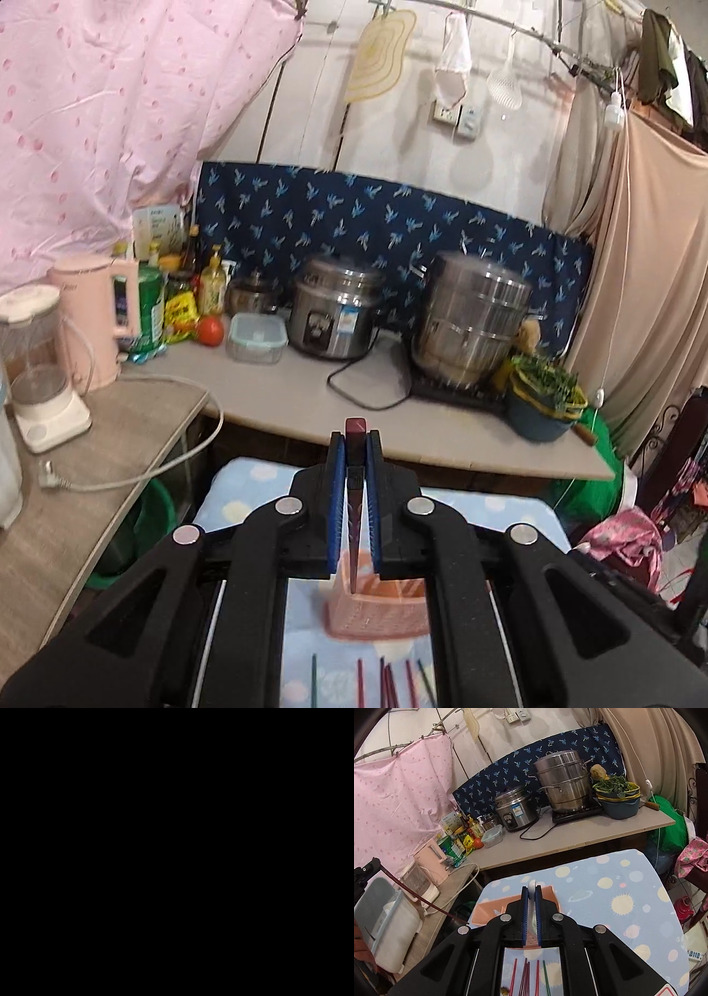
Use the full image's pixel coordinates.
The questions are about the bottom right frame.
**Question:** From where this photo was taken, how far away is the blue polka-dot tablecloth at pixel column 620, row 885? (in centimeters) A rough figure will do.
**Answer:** ~33 cm.

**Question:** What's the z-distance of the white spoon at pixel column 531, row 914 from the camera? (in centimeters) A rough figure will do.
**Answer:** ~12 cm.

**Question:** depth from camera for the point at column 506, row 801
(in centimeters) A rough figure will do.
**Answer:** ~78 cm.

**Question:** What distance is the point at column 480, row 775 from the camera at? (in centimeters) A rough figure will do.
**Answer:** ~92 cm.

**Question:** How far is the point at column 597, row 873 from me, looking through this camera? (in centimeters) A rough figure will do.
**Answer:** ~40 cm.

